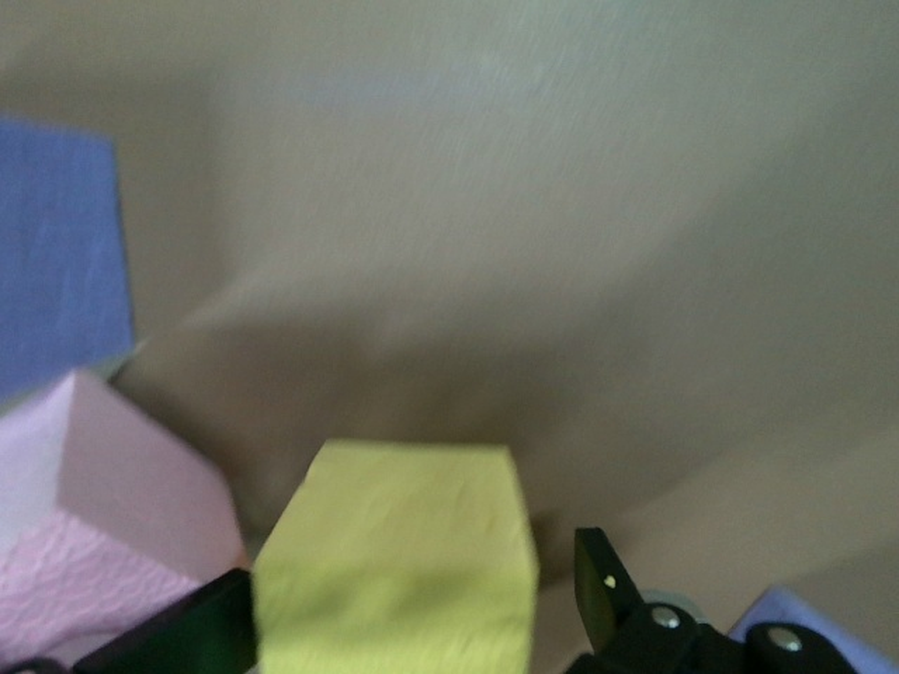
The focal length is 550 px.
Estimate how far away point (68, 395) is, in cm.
13.7
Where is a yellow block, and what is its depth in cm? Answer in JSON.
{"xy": [395, 567], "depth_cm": 11.3}
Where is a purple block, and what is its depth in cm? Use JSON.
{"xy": [778, 604], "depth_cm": 18.0}
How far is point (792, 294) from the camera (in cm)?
16.1
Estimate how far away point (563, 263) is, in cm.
16.0
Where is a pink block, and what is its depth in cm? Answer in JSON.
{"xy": [120, 523], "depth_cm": 11.7}
